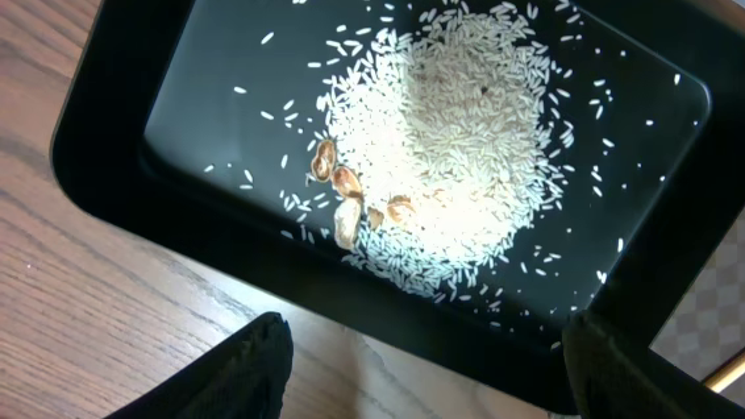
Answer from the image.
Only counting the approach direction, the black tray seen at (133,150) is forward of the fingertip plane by 11.8 centimeters.
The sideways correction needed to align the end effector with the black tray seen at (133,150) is 13.9 centimeters left.
